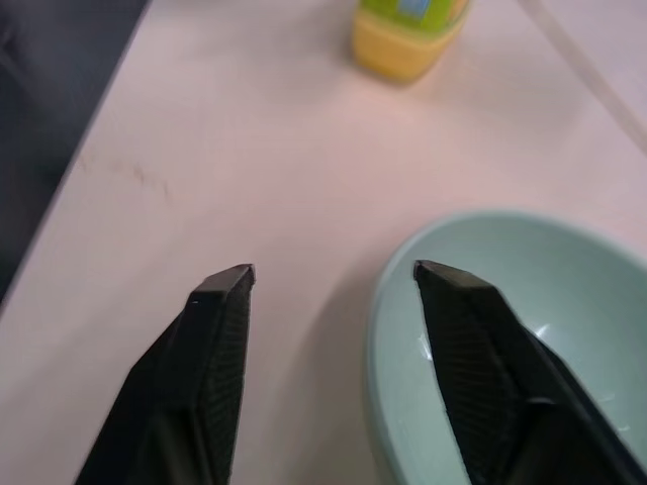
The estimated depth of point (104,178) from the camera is 19.7cm.
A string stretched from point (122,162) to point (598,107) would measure 34.2cm.
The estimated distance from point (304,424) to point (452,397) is 7.9cm.
